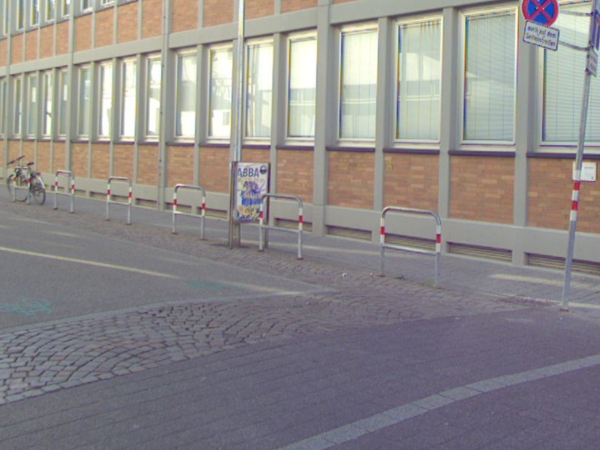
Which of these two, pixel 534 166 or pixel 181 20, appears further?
pixel 181 20

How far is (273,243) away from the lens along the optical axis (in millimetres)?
12023

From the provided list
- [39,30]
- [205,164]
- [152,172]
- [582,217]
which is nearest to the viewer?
[582,217]

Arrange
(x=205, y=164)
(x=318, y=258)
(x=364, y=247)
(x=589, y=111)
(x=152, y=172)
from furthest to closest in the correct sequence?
(x=152, y=172)
(x=205, y=164)
(x=364, y=247)
(x=318, y=258)
(x=589, y=111)

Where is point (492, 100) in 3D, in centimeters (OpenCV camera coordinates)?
(263, -164, 1072)

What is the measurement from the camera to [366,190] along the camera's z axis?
1241cm

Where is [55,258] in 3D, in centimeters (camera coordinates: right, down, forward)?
(-289, 38, 928)

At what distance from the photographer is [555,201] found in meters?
10.0

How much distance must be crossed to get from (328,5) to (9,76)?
15.2 metres

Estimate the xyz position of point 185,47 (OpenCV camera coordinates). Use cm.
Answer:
(-245, -364, 1638)

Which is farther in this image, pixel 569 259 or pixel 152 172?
pixel 152 172

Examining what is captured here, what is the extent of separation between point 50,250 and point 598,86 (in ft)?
23.3

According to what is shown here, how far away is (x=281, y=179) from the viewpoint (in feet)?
45.8

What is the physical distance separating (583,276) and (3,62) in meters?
20.9

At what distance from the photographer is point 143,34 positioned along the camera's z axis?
57.4ft

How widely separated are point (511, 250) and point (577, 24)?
2.93 meters

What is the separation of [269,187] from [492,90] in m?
3.52

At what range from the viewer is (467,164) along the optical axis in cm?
1094

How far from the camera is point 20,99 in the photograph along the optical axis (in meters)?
23.5

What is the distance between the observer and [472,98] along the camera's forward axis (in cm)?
1091

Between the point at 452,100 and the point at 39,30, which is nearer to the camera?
the point at 452,100

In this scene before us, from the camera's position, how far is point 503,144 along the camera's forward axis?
10.6 meters

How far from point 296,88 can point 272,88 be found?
51 centimetres
